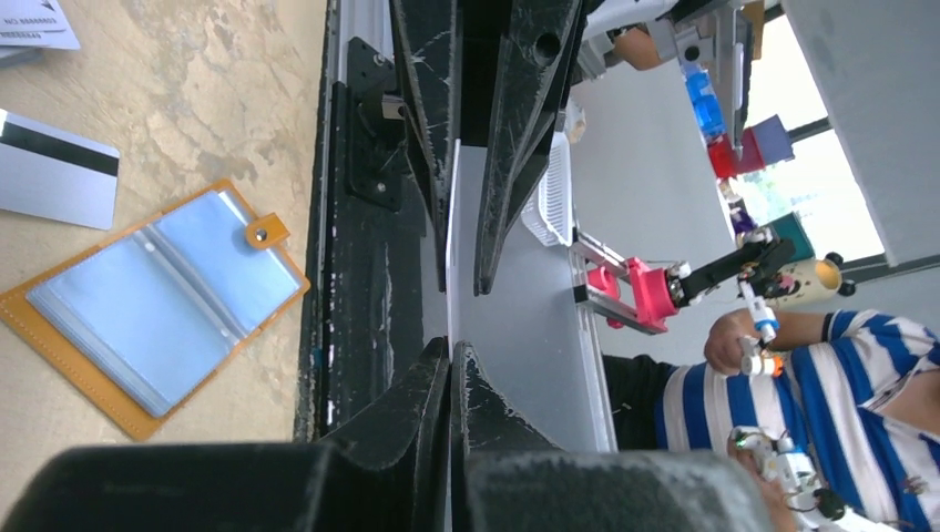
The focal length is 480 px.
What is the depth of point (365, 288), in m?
0.440
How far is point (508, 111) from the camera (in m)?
0.151
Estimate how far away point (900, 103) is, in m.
2.265
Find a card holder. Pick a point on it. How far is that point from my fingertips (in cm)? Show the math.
Where the fingertips would meet: pixel (451, 348), depth: about 14.8 cm
Card holder: pixel (161, 299), depth: about 28.9 cm
Ahead = object depth - fingertip depth = 28.9 - 14.8 = 14.1 cm
Right of the fingertips: about -18.6 cm
Down from the fingertips: about -0.6 cm
Distance = sqrt(ahead^2 + right^2 + down^2) = sqrt(14.1^2 + (-18.6)^2 + (-0.6)^2) = 23.3 cm
